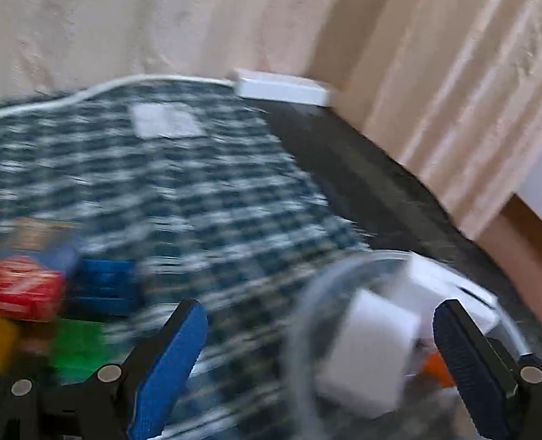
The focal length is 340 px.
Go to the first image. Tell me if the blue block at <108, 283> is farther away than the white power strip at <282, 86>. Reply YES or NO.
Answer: NO
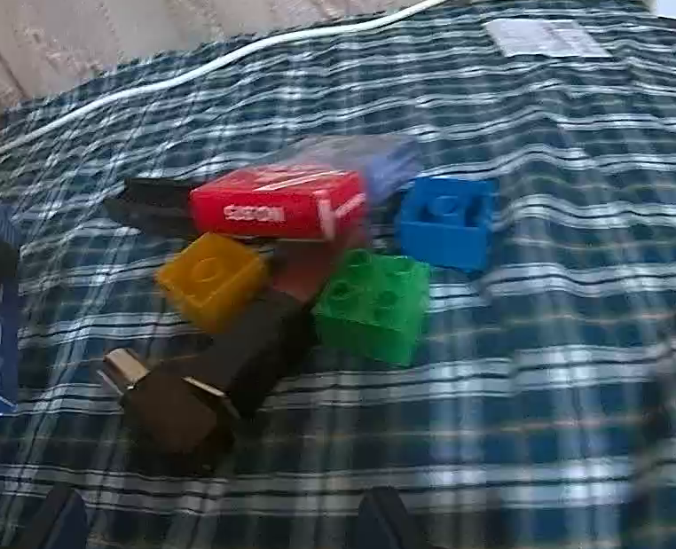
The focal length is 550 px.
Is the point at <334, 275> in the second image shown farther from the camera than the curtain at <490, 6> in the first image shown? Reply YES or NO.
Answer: NO
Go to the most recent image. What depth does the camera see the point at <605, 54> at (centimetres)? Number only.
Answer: 32.6
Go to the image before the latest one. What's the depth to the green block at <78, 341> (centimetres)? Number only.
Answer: 16.8
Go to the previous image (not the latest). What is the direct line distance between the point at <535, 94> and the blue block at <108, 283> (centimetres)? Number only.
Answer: 135.3
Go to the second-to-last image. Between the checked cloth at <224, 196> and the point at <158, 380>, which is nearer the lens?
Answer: point at <158, 380>
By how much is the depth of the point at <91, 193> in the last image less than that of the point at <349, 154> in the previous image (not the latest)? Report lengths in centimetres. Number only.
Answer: 13.4
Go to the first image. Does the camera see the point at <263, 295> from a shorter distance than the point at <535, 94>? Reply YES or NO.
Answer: YES
